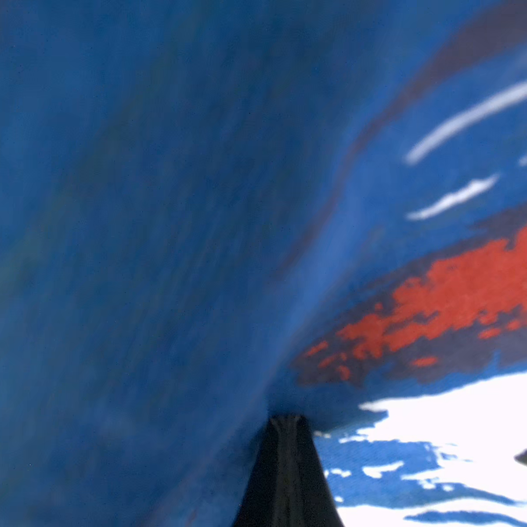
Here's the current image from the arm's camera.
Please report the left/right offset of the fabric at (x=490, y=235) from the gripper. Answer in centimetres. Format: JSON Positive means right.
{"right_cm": 3.9}
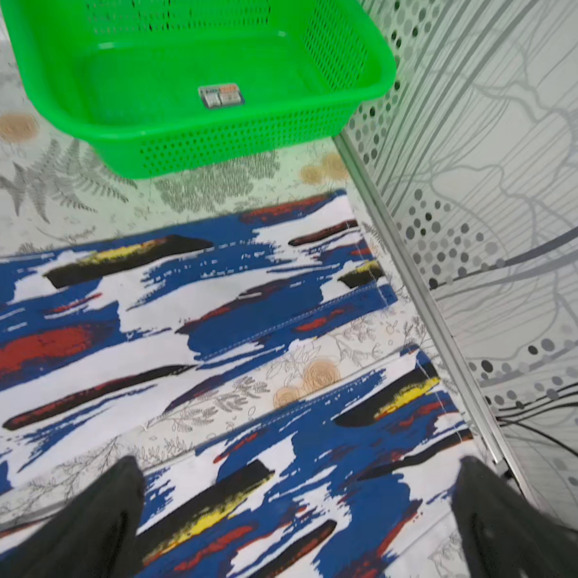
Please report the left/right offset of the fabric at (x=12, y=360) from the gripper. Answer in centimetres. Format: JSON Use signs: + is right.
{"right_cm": -24.3}
